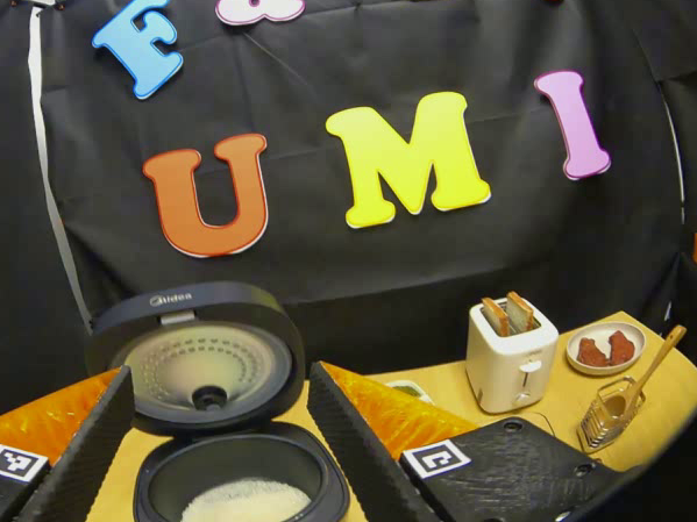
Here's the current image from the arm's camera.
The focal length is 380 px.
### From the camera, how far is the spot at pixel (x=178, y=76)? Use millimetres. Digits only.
745

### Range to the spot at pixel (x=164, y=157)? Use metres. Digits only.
0.782

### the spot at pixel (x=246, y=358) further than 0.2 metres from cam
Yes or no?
Yes.

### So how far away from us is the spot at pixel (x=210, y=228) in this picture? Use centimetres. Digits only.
81.6

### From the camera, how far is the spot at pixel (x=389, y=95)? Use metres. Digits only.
0.756

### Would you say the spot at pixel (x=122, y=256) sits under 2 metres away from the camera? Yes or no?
Yes.

